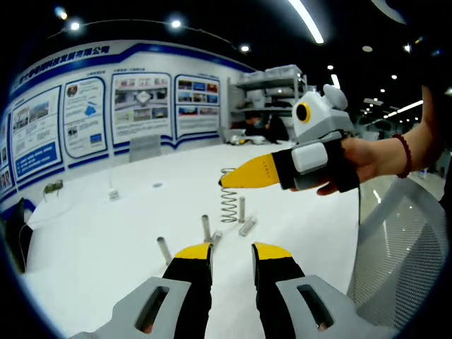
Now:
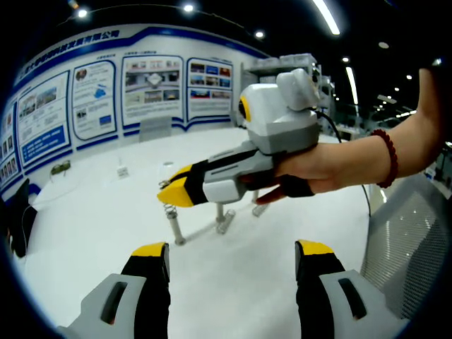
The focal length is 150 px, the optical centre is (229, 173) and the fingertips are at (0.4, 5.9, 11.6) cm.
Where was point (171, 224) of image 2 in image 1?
[161, 248]
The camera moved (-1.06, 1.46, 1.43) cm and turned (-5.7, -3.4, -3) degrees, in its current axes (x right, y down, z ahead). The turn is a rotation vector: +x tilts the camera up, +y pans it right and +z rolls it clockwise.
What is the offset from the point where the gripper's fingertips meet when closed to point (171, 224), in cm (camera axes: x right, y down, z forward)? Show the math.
Same point in image 1: (161, 248)
Lens distortion: too large to triangulate
Estimated depth ≈ 18.3 cm
Right of the camera ≈ -7.9 cm
Down from the camera ≈ 7.0 cm
Offset = (right, down, depth) - fingertips = (-7.9, 7.0, 18.3) - (0.4, 5.9, 11.6) = (-8.3, 1.1, 6.7) cm
If I closed now, would that point be between the fingertips? no
